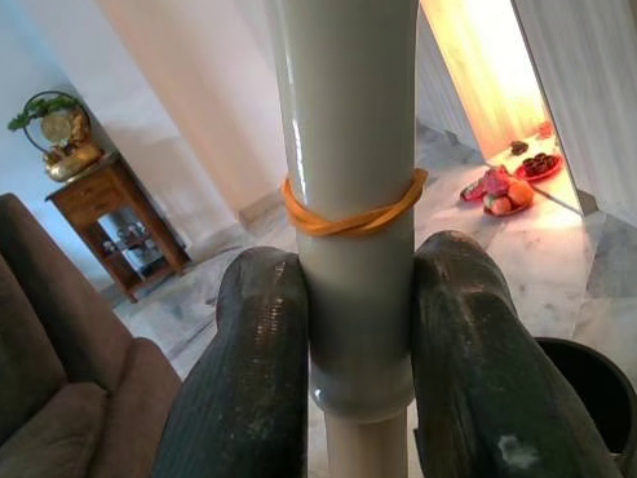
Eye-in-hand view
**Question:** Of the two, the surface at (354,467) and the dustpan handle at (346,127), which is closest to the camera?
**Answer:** The dustpan handle at (346,127)

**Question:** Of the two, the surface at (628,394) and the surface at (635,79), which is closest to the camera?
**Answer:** The surface at (628,394)

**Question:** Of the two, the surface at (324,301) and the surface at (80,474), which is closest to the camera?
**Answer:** The surface at (324,301)

